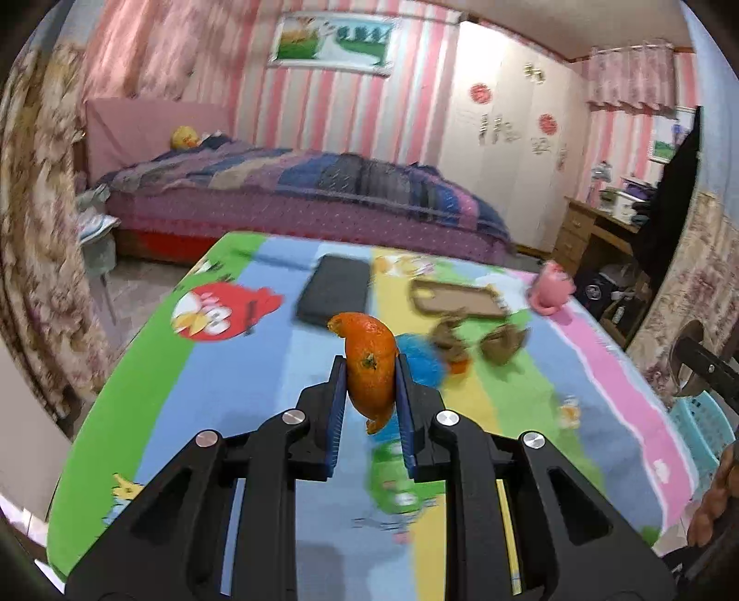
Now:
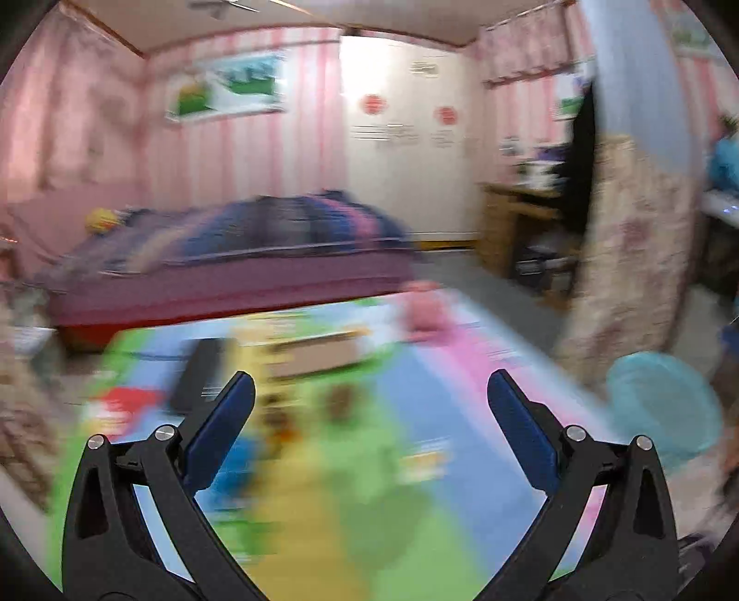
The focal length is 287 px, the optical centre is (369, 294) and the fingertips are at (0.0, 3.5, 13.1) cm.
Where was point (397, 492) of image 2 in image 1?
[559, 432]
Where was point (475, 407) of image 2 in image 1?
[597, 380]
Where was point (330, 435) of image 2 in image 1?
[491, 372]
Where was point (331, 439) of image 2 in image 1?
[493, 376]
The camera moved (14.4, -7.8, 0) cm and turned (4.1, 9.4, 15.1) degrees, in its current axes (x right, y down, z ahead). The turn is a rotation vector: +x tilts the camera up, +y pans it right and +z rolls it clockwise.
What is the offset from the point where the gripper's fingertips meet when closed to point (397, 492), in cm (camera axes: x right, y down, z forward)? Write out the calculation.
In image 1: (559, 432)
Lens distortion: too large to triangulate
Estimated depth ≈ 21.5 cm
Right of the camera ≈ 2.6 cm
Down from the camera ≈ 18.1 cm
Offset = (right, down, depth) − fingertips = (2.6, 18.1, 21.5) − (0.0, 3.5, 13.1) = (2.6, 14.6, 8.4) cm
Between the fingers? no
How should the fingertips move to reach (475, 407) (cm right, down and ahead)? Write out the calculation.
In image 1: (597, 380)
Lens distortion: too large to triangulate
Estimated depth ≈ 31.1 cm
Right of the camera ≈ 12.9 cm
Down from the camera ≈ 13.8 cm
Offset = (right, down, depth) − fingertips = (12.9, 13.8, 31.1) − (0.0, 3.5, 13.1) = (12.9, 10.3, 18.0) cm
Between the fingers? no
